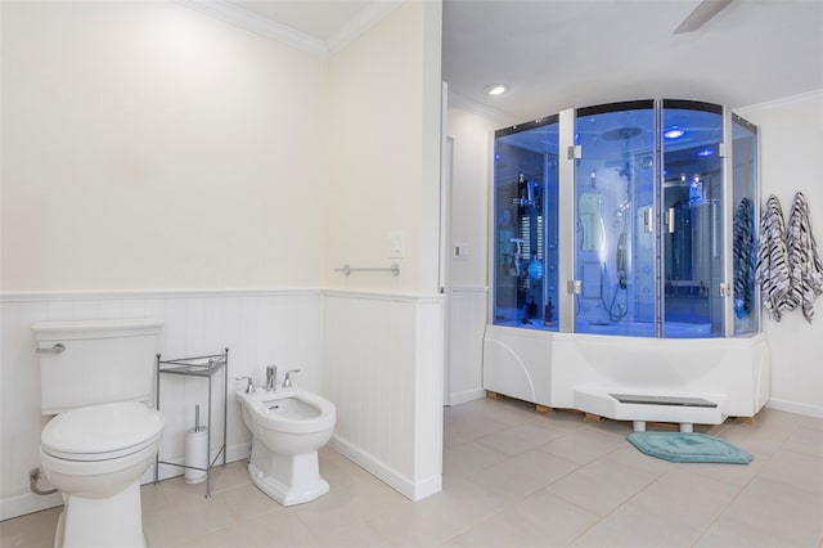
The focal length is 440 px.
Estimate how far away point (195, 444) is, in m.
2.186
